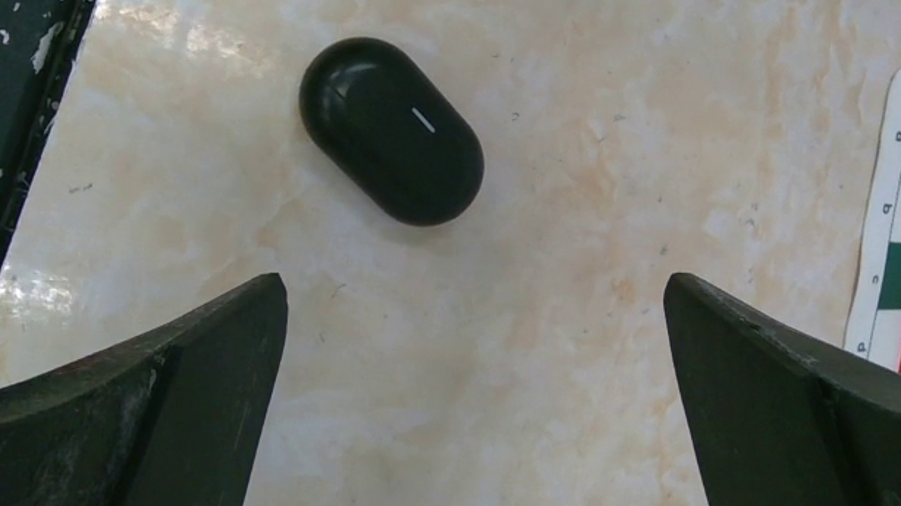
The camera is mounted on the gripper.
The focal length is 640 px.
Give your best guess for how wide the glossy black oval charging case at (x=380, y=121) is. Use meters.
0.038
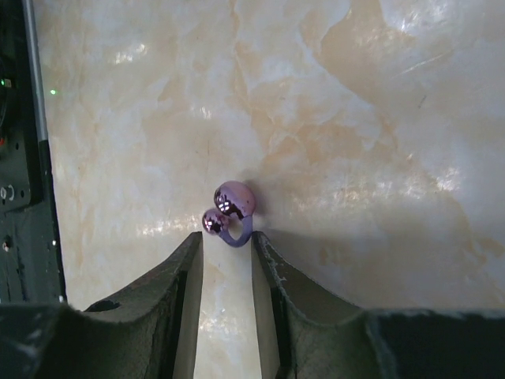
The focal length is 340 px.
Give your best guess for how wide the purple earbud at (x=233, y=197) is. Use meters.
0.018
